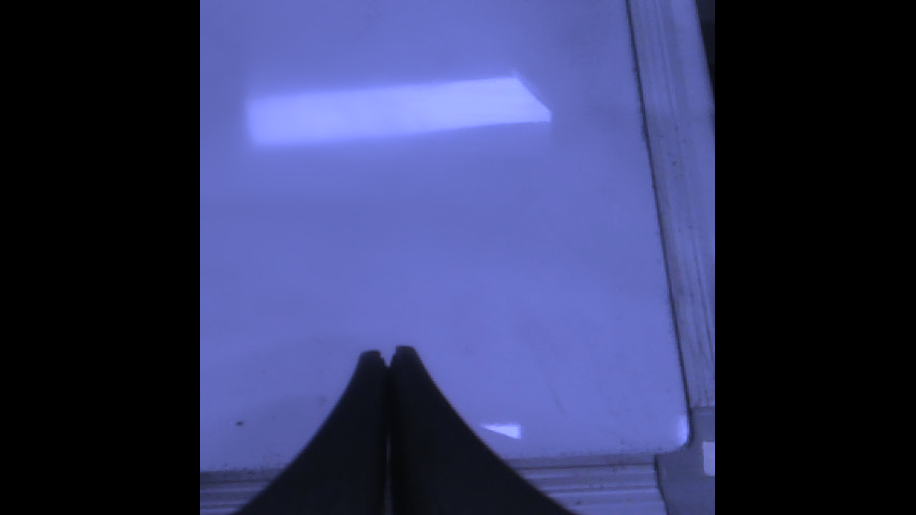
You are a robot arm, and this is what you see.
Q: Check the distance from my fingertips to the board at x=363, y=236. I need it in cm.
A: About 5.8 cm
